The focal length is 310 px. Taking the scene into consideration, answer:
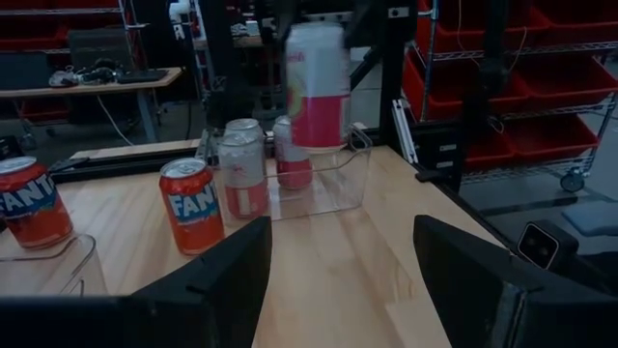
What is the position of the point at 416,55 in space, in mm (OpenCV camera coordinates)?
(544, -625, 1605)

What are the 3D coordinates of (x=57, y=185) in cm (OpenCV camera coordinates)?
(-51.7, 1.6, 63.0)

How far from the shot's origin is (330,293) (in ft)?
1.17

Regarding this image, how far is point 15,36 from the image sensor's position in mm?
3000

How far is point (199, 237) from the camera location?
405mm

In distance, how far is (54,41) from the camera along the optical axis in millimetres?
2923

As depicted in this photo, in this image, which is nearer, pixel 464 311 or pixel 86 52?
pixel 464 311

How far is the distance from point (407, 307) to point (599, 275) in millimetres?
205

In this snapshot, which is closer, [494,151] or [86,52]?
[494,151]

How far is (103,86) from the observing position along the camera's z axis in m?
2.22

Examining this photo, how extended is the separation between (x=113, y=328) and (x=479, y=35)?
176.8 cm

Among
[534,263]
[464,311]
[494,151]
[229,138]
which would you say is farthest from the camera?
[494,151]

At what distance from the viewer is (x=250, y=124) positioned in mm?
510

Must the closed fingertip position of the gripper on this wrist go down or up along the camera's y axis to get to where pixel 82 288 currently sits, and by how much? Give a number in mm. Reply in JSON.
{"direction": "down", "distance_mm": 74}

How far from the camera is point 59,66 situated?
277.4 cm

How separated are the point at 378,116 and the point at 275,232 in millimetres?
491

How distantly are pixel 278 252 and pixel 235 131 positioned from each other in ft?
0.66

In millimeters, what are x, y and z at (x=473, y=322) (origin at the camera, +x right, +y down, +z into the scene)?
(38, 34, 73)

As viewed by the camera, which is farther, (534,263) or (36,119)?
(36,119)

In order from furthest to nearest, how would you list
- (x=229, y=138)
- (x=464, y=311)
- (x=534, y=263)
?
1. (x=229, y=138)
2. (x=534, y=263)
3. (x=464, y=311)

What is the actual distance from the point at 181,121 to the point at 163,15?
3.480 ft

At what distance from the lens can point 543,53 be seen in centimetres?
157.0

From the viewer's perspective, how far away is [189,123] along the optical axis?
10.456 ft

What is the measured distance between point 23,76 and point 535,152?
348.7 centimetres

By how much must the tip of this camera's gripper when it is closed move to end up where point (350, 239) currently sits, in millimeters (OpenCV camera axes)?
(45, 69, 333)

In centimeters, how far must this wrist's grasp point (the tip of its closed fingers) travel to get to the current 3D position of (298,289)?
27.9

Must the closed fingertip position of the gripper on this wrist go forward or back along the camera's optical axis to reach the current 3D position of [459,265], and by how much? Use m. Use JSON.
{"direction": "back", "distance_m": 0.032}
